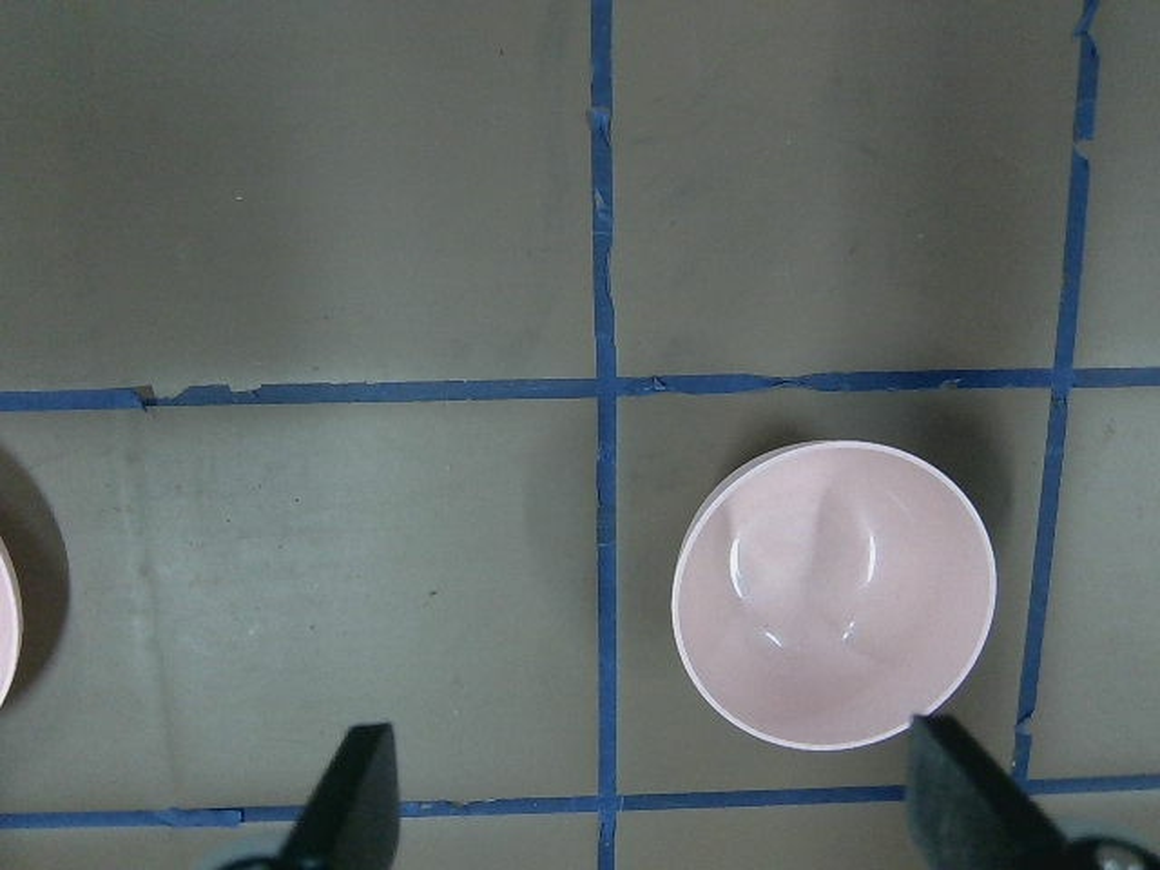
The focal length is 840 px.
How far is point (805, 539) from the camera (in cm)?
44.0
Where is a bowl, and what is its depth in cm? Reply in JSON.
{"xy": [832, 593], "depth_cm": 44.5}
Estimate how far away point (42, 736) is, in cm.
45.1
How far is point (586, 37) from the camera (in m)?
0.389
